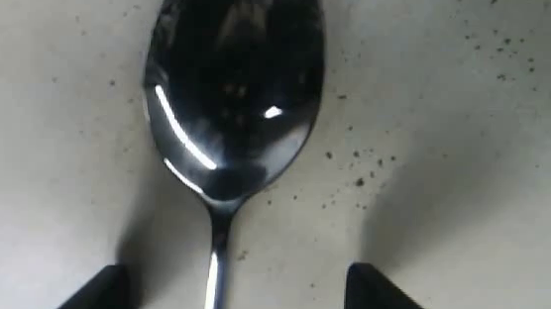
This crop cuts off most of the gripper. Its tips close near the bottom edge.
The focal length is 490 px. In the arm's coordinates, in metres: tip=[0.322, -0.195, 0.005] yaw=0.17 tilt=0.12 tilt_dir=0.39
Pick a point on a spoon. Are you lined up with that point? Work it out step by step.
Spoon: at (235, 75)
Where the gripper would land: (236, 288)
Gap right in the image ~ -0.002 m
Gap up in the image ~ 0.055 m
Image right, in the arm's axes = (cos(yaw), sin(yaw)) = (cos(0.17), sin(0.17)) = (0.986, 0.169)
Image up, in the arm's axes = (-sin(yaw), cos(yaw)) = (-0.169, 0.986)
Move = gap right * image right + gap up * image up = -0.002 * (0.986, 0.169) + 0.055 * (-0.169, 0.986) = (-0.011, 0.054) m
New position = tip + move = (0.322, -0.195) + (-0.011, 0.054) = (0.311, -0.141) m
Length of the move = sqrt((-0.011)**2 + 0.054**2) = 0.055 m
Lined up (within 0.02 m)? 0.055 >= 0.02, so no
